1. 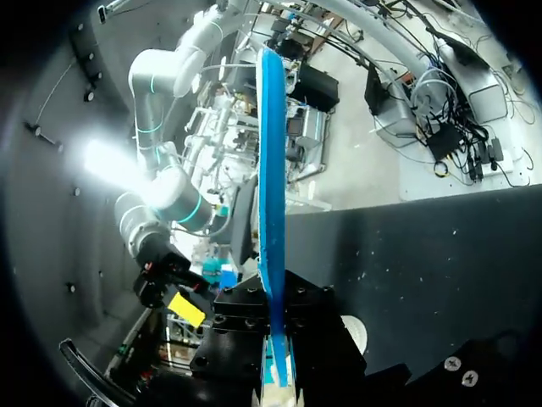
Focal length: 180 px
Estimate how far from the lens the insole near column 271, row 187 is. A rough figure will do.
3 inches

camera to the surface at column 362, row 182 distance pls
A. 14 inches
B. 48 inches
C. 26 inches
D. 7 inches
B

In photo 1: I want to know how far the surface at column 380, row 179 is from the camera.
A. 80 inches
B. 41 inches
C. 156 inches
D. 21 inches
B

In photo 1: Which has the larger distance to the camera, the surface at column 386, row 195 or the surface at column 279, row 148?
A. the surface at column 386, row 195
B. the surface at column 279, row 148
A

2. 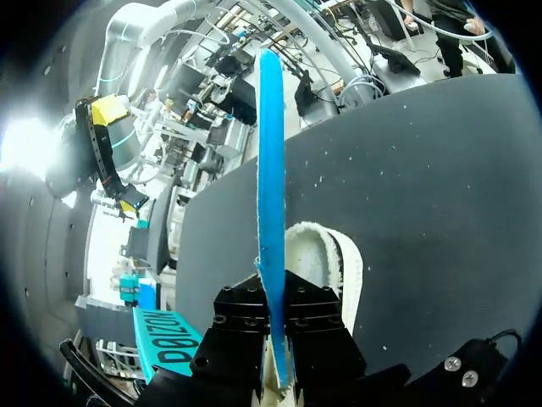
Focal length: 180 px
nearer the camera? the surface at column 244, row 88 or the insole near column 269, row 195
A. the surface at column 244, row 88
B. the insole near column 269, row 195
B

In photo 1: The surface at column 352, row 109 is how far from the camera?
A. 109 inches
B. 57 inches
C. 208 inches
B

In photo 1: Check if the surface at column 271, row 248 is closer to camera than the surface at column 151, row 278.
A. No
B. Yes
B

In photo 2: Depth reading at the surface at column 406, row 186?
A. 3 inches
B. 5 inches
B

